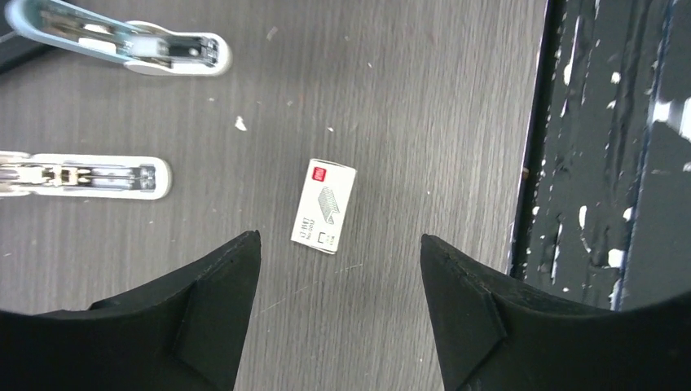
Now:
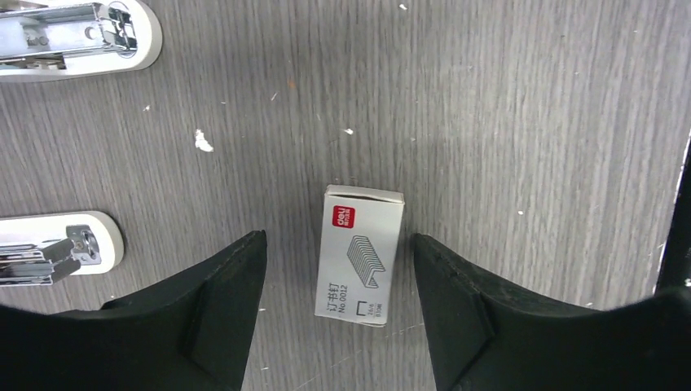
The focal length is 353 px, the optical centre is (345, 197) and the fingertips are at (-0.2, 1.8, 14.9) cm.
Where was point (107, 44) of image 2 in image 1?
[200, 59]
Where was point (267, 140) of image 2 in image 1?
[280, 128]
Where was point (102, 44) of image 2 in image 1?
[197, 58]
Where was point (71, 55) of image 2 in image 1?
[177, 61]
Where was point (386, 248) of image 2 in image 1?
[342, 198]
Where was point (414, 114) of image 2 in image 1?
[369, 124]
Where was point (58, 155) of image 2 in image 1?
[145, 120]
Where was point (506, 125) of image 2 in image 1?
[422, 137]
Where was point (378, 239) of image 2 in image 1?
[338, 192]
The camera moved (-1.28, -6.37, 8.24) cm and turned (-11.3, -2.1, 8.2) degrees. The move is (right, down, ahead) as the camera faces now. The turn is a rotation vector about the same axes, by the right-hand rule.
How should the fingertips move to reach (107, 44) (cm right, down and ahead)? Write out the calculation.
Same point in image 1: (200, 59)
Lens distortion: small
With the camera's turn undone = (200, 59) rotated by (11.3, 2.1, -8.2) degrees = (177, -2)
Shift in x = 177 − 107 = 70 px
Pixels from centre = 177 − 345 = -168 px
Depth = (focal length × move right − pixels from centre × move ahead) / shift = (353 × (-1.28) − (-168) × 8.24) / 70 = (-451.84 − (-1384.32)) / 70 = 932.48 / 70 = 13.3 cm
Right of the camera ≈ -9.1 cm
Down from the camera ≈ -5.9 cm
Offset = (right, down, depth) − fingertips = (-9.1, -5.9, 13.3) − (-0.2, 1.8, 14.9) = (-8.9, -7.7, -1.6) cm
Would the fingertips close on that exact spot? no
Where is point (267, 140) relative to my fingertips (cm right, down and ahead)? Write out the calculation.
Same point in image 1: (280, 128)
Lens distortion: small
With the camera's turn undone = (280, 128) rotated by (11.3, 2.1, -8.2) degrees = (275, 63)
Shift in y = 63 − 140 = -77 px
Pixels from centre = 63 − 197 = -134 px
Depth = (focal length × move down − pixels from centre × move ahead) / shift = (353 × (-6.37) − (-134) × 8.24) / (-77) = (-2248.61 − (-1104.16)) / (-77) = -1144.45 / (-77) = 14.9 cm
Right of the camera = (x − centre x) × depth / focal length = (267 − 345) × 14.9 / 353 = -3.3 cm
Down from the camera = (y − centre y) × depth / focal length = (140 − 197) × 14.9 / 353 = -2.4 cm
Offset = (right, down, depth) − fingertips = (-3.3, -2.4, 14.9) − (-0.2, 1.8, 14.9) = (-3.1, -4.2, 0.0) cm
Would the fingertips close on that exact spot? no
